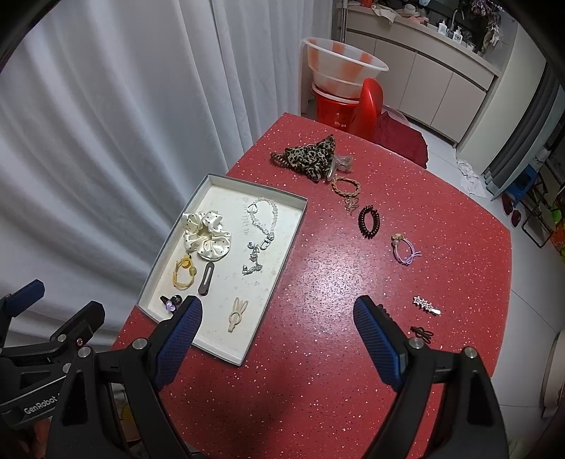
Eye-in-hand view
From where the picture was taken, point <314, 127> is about 50.2 centimeters away.
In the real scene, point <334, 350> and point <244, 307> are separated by 15.6 centimeters, point to point.
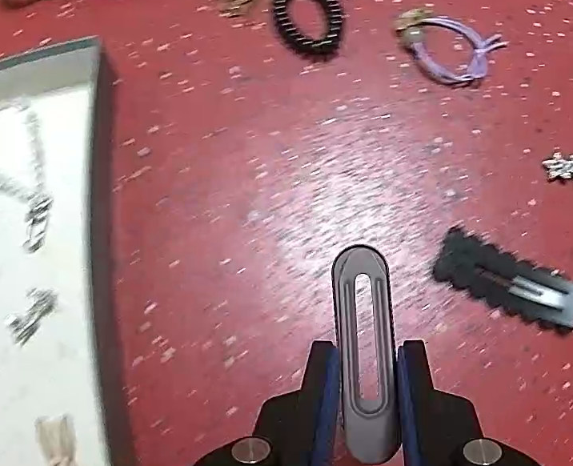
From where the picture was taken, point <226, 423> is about 21.9 centimeters away.
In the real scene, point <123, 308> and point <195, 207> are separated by 6.3 centimeters, point to point.
